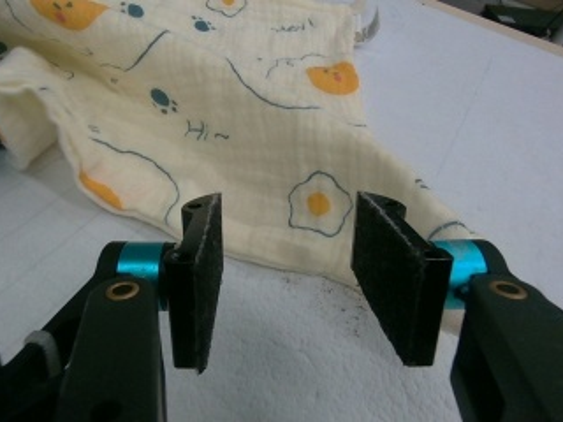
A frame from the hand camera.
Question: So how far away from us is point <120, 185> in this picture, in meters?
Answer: About 0.162 meters from the camera.

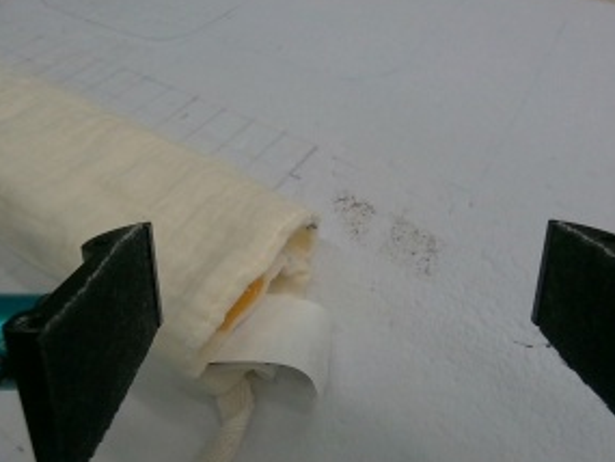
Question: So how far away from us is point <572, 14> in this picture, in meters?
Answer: About 0.330 meters from the camera.

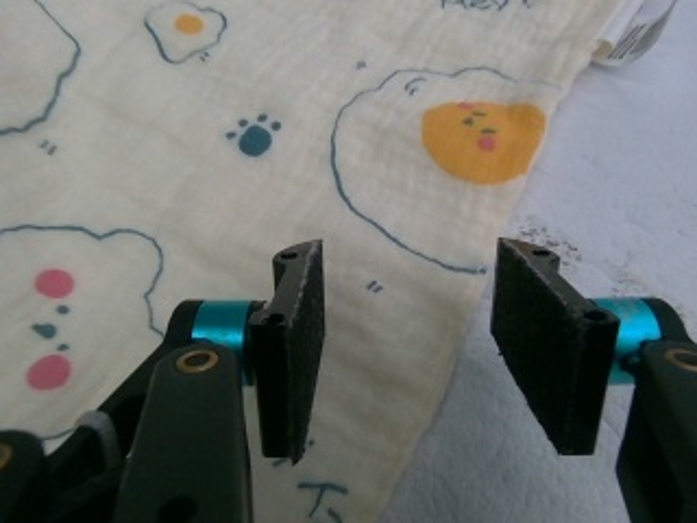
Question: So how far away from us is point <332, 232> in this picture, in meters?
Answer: About 0.112 meters from the camera.

